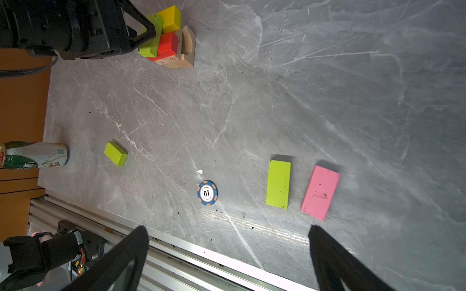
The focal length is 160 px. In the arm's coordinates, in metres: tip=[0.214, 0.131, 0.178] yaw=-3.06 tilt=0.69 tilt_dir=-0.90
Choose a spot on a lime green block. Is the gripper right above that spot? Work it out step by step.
Lime green block: at (279, 168)
Spot straight below the gripper: (270, 188)
Offset right in the picture ≈ 0.013 m
Offset up in the picture ≈ 0.028 m
Picture right, in the arm's axes = (cos(yaw), sin(yaw)) = (cos(-3.06), sin(-3.06)) = (-0.997, -0.082)
Picture up, in the arm's axes = (-sin(yaw), cos(yaw)) = (0.082, -0.997)
Move = offset right × picture right + offset up × picture up = 0.013 × (-0.997, -0.082) + 0.028 × (0.082, -0.997) = (-0.011, -0.029) m
New position = tip + move = (0.214, 0.131) + (-0.011, -0.029) = (0.203, 0.102) m
Distance to move = √((-0.011)² + (-0.029)²) = 0.031 m
Lined up (within 0.02 m)? 0.031 ≥ 0.02, so no
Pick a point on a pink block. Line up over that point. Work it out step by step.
Pink block: at (324, 179)
Spot straight below the gripper: (270, 188)
Offset right in the picture ≈ 0.067 m
Offset up in the picture ≈ 0.016 m
Picture right, in the arm's axes = (cos(yaw), sin(yaw)) = (cos(-3.06), sin(-3.06)) = (-0.997, -0.082)
Picture up, in the arm's axes = (-sin(yaw), cos(yaw)) = (0.082, -0.997)
Move = offset right × picture right + offset up × picture up = 0.067 × (-0.997, -0.082) + 0.016 × (0.082, -0.997) = (-0.065, -0.021) m
New position = tip + move = (0.214, 0.131) + (-0.065, -0.021) = (0.149, 0.110) m
Distance to move = √((-0.065)² + (-0.021)²) = 0.068 m
Lined up already (within 0.02 m)? 0.068 ≥ 0.02, so no
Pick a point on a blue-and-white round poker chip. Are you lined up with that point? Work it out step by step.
Blue-and-white round poker chip: at (207, 193)
Spot straight below the gripper: (270, 188)
Offset right in the picture ≈ -0.109 m
Offset up in the picture ≈ -0.016 m
Picture right, in the arm's axes = (cos(yaw), sin(yaw)) = (cos(-3.06), sin(-3.06)) = (-0.997, -0.082)
Picture up, in the arm's axes = (-sin(yaw), cos(yaw)) = (0.082, -0.997)
Move = offset right × picture right + offset up × picture up = -0.109 × (-0.997, -0.082) + (-0.016) × (0.082, -0.997) = (0.107, 0.025) m
New position = tip + move = (0.214, 0.131) + (0.107, 0.025) = (0.321, 0.156) m
Distance to move = √(0.107² + 0.025²) = 0.110 m
Lined up (within 0.02 m)? 0.110 ≥ 0.02, so no
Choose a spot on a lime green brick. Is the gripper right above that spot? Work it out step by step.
Lime green brick: at (148, 50)
Spot straight below the gripper: (270, 188)
Offset right in the picture ≈ -0.180 m
Offset up in the picture ≈ 0.206 m
Picture right, in the arm's axes = (cos(yaw), sin(yaw)) = (cos(-3.06), sin(-3.06)) = (-0.997, -0.082)
Picture up, in the arm's axes = (-sin(yaw), cos(yaw)) = (0.082, -0.997)
Move = offset right × picture right + offset up × picture up = -0.180 × (-0.997, -0.082) + 0.206 × (0.082, -0.997) = (0.196, -0.191) m
New position = tip + move = (0.214, 0.131) + (0.196, -0.191) = (0.410, -0.060) m
Distance to move = √(0.196² + (-0.191)²) = 0.274 m
Lined up (within 0.02 m)? 0.274 ≥ 0.02, so no
